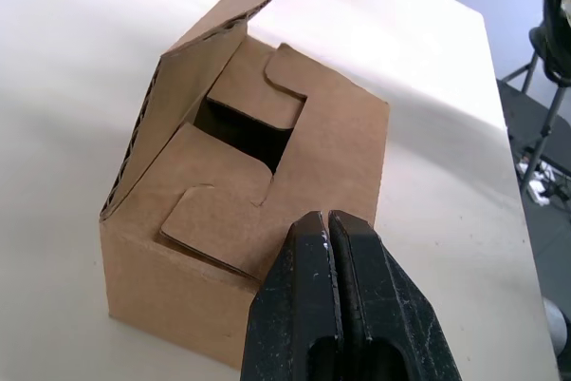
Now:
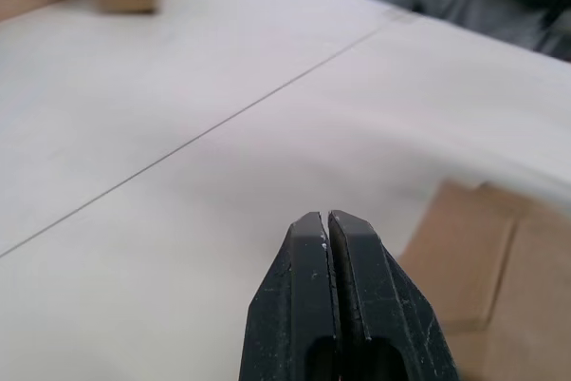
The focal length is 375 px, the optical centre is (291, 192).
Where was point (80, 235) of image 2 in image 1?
out of view
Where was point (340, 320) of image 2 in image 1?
on the gripper
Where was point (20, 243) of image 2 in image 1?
out of view
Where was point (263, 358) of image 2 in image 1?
on the gripper
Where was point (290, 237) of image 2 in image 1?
on the gripper
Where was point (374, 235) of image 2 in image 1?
on the gripper
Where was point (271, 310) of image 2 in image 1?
on the gripper
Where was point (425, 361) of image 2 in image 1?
on the gripper
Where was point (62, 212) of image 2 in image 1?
out of view
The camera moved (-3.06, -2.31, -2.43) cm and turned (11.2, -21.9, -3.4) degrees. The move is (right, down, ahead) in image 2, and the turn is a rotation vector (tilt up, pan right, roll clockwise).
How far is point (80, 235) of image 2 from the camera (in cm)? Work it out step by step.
Match in image 1: out of view, so can't triangulate
Depth ≈ 22.9 cm
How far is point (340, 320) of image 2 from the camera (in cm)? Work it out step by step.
Match in image 1: it moves with the camera, so can't triangulate
Depth ≈ 6.5 cm
